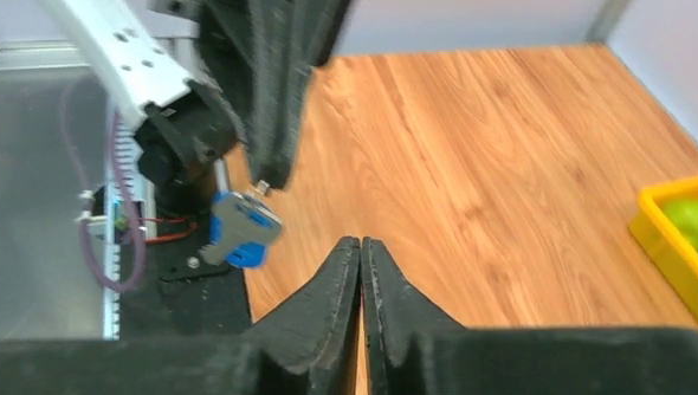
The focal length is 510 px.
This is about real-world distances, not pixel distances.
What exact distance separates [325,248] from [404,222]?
0.329 ft

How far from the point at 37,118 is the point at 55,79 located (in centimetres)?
7.3

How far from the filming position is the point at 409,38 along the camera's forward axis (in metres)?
0.847

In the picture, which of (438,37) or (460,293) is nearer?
(460,293)

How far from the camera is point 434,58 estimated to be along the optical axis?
2.661 feet

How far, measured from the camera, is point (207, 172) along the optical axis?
525 mm

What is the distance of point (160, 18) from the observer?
28.22 inches

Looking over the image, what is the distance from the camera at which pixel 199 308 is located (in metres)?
0.495

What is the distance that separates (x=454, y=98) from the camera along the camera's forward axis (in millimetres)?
754

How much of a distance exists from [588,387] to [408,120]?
2.276 ft

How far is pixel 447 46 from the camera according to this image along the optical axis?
884mm

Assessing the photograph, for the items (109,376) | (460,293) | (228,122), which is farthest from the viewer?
(460,293)

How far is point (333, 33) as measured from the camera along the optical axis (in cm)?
22.0

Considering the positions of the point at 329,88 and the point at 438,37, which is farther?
the point at 438,37

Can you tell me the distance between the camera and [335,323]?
0.273 ft

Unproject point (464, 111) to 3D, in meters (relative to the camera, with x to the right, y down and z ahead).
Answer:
(0.170, -0.126, 0.738)

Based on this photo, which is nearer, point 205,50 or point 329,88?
point 205,50

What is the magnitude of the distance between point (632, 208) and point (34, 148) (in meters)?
0.745

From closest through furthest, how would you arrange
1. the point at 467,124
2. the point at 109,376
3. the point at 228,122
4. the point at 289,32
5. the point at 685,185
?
the point at 109,376
the point at 289,32
the point at 228,122
the point at 685,185
the point at 467,124

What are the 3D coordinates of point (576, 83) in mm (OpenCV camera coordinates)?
(379, -190, 825)

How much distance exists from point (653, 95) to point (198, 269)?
78.6cm

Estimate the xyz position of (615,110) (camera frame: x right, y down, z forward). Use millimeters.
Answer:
(428, -139, 794)

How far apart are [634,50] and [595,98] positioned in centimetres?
16.9
